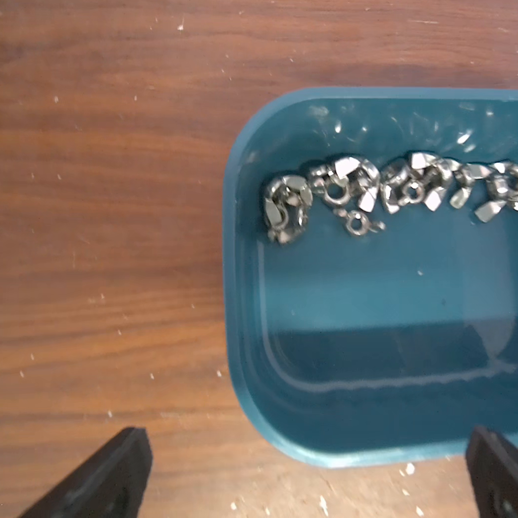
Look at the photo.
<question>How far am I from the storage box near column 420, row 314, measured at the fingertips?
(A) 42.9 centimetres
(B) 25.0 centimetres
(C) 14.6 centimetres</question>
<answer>(C)</answer>
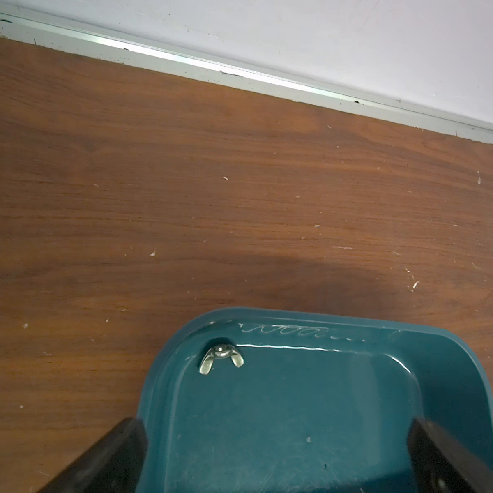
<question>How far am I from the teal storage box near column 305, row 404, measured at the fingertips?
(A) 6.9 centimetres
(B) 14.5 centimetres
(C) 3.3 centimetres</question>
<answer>(B)</answer>
